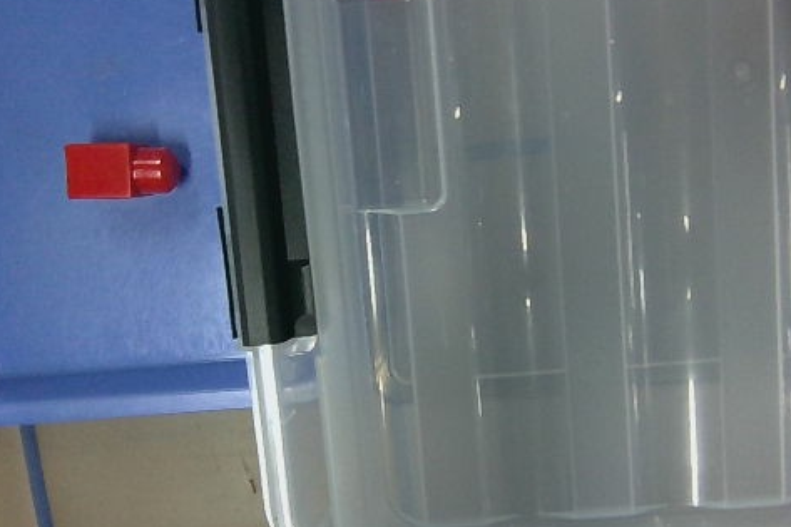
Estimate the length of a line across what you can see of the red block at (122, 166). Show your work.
True size ≈ 3.0 cm
Edge pixels: (122, 144), (122, 198)
Apparent size = 198 - 144 = 54 px
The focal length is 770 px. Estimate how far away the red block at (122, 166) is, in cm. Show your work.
Depth = focal length * true size / apparent size = 770 * 3.0 / 54 = 42.8 cm
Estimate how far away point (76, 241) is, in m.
0.477
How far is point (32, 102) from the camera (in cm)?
46.6
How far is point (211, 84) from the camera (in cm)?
30.0
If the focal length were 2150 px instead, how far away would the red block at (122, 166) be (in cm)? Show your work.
Depth = focal length * true size / apparent size = 2150 * 3.0 / 54 = 119.4 cm
